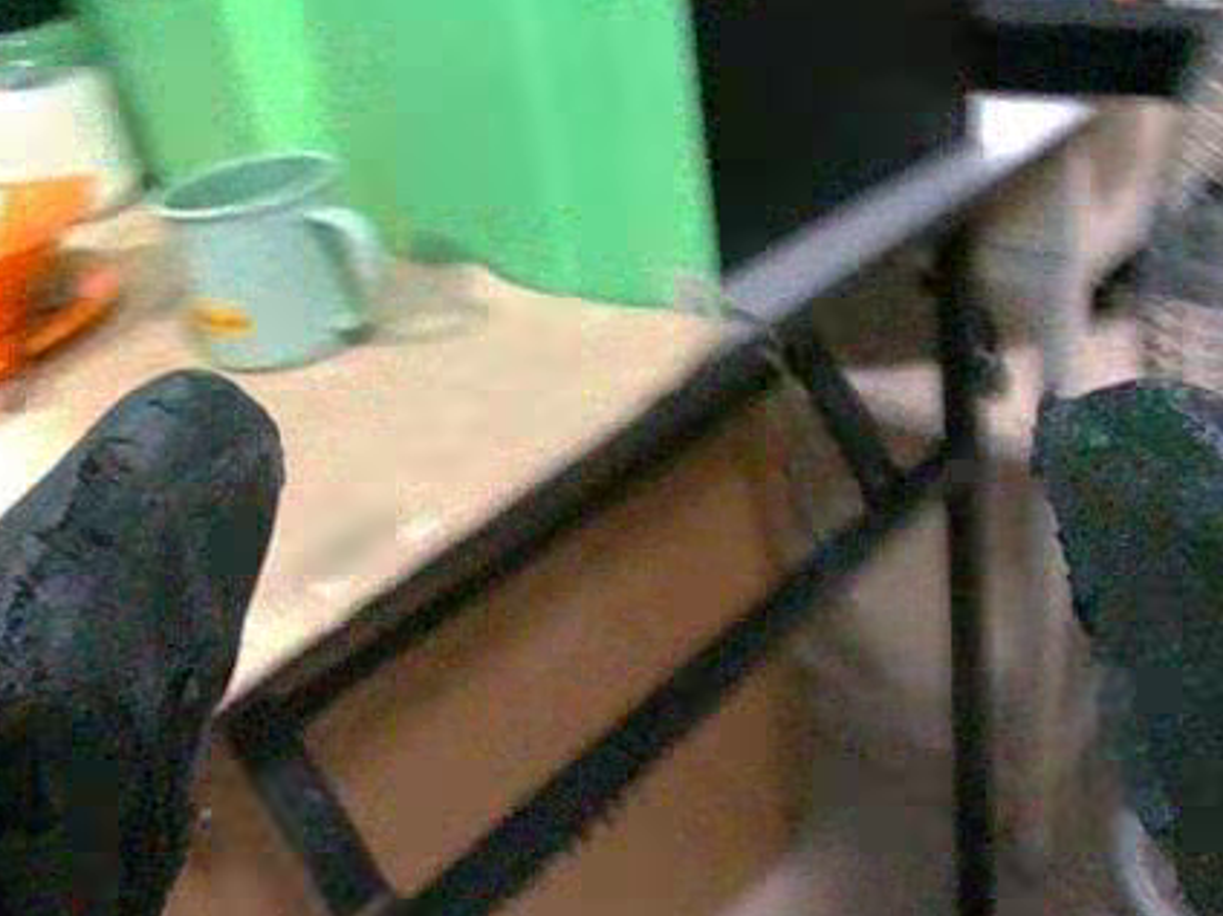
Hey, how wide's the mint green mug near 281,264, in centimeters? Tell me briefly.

For the mint green mug near 281,264, the width is 8.4 centimeters.

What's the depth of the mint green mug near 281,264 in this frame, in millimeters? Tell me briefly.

The range from the camera to the mint green mug near 281,264 is 510 millimeters.

